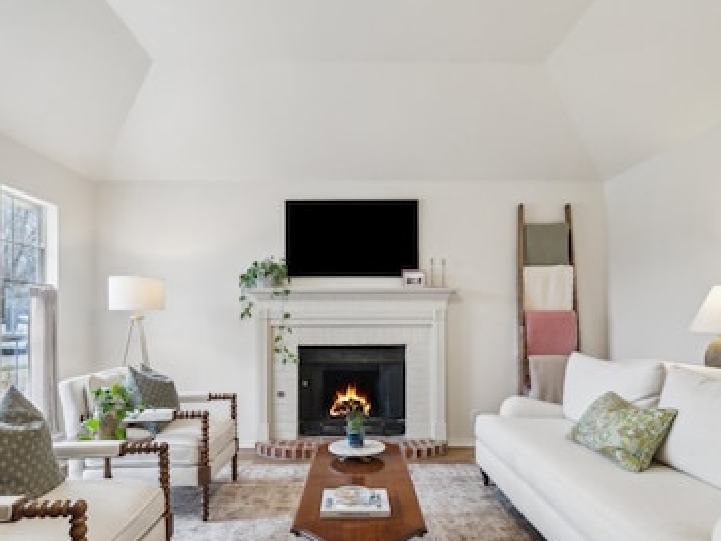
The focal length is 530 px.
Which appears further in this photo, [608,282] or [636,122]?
[608,282]

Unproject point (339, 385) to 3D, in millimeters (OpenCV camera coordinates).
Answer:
(-203, 1109, 4967)

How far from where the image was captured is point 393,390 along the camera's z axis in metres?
4.95

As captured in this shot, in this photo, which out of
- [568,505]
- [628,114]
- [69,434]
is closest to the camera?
[568,505]

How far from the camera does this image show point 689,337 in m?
3.88

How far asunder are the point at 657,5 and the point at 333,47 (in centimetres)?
208

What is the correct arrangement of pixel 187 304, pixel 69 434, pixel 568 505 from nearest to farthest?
pixel 568 505 < pixel 69 434 < pixel 187 304

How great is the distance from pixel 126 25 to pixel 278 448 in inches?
134

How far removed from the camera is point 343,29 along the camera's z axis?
385 cm

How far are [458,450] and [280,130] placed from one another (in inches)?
128

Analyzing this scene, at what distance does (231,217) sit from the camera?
5.08 metres

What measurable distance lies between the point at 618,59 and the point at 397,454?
303 cm

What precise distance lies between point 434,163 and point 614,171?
1.63 m

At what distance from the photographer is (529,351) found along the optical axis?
4.95m

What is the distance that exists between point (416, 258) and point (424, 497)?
7.51 ft

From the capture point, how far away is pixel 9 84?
341 centimetres

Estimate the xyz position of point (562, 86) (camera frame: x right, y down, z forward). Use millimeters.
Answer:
(1601, -1441, 4435)

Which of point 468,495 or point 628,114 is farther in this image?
point 628,114

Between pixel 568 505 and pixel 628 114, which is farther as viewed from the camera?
pixel 628 114

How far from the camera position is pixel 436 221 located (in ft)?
16.9

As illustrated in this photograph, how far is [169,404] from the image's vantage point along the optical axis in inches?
141

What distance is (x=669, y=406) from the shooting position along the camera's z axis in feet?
8.72

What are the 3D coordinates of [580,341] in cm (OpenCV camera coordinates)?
(208, 69, 504)
